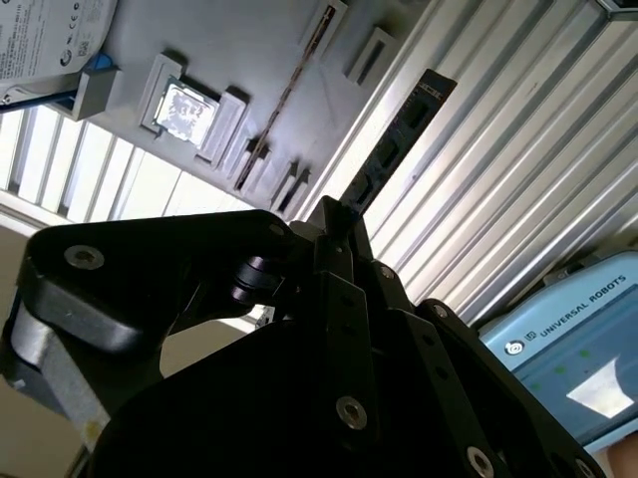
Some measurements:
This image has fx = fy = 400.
**What's the range from the camera to the point at (395, 240)?
A) 16.0 cm
B) 34.2 cm
C) 73.2 cm**
B) 34.2 cm

**depth from camera for the point at (560, 249)
A) 18.6 cm
B) 64.2 cm
C) 34.5 cm**
C) 34.5 cm

**Please tell me the depth of the point at (389, 63) as seen from the camera.
A) 10.4 cm
B) 16.8 cm
C) 43.5 cm
D) 27.0 cm**
D) 27.0 cm

**Depth of the point at (411, 158) from the viewer?
A) 132.7 cm
B) 30.7 cm
C) 63.9 cm**
B) 30.7 cm

**The point at (320, 86) is less than 46 cm from camera, true?
A) No
B) Yes**
B) Yes

**camera to the point at (269, 127) distance pls
A) 17.8 cm
B) 29.0 cm**
B) 29.0 cm

**Is the point at (532, 35) less than 46 cm out from the lens?
A) Yes
B) No**
A) Yes

